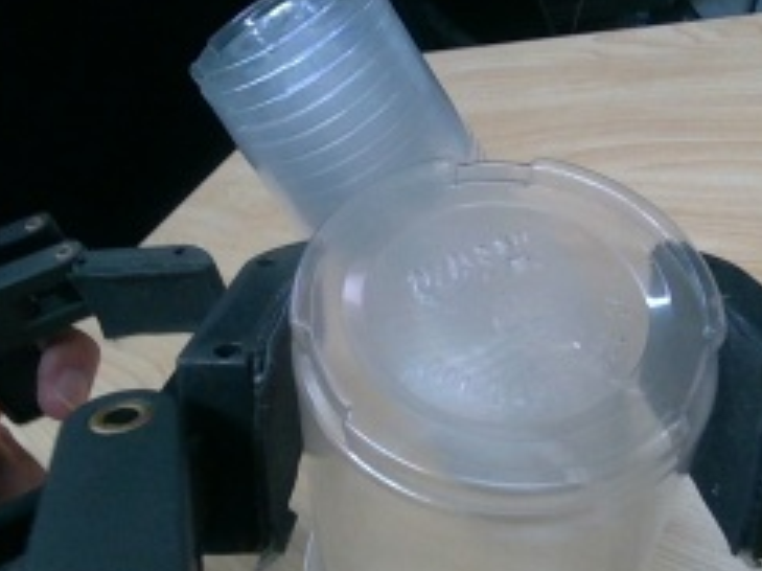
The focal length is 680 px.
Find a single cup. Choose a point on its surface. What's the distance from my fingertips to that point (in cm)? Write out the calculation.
Where the fingertips would meet: pixel (469, 305), depth ≈ 11.2 cm
Single cup: pixel (506, 362), depth ≈ 8.1 cm
Forward = object depth - fingertip depth = 8.1 - 11.2 = -3.1 cm
Right of the fingertips ≈ 0.2 cm
Down from the fingertips ≈ 0.5 cm
Distance = √(forward² + right² + down²) = √((-3.1)² + 0.2² + 0.5²) = 3.1 cm
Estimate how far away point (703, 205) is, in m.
0.32
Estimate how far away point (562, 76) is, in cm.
46.2
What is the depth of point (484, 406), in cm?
7.8
